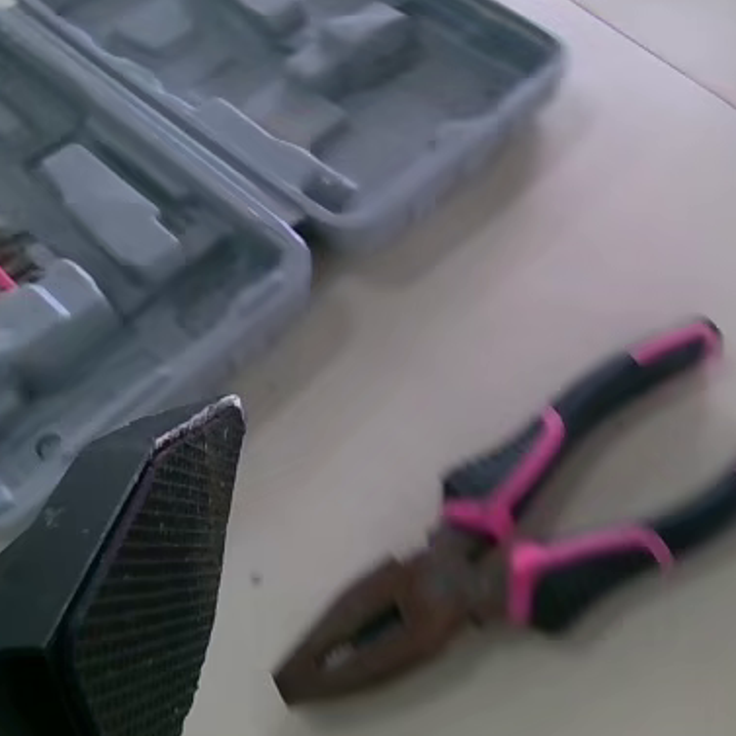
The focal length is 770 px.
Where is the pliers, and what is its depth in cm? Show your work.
Location: (477, 574)
Edge pixels: (464, 462), (574, 621)
Size in pixels = sqrt((574 - 464)**2 + (621 - 462)**2) = 193 px
Real size ~ 4.7 cm
Depth = focal length * real size / size in pixels = 770 * 4.7 / 193 = 18.8 cm
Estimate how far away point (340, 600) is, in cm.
18.4
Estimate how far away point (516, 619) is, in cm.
18.2
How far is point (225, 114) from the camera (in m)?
0.267
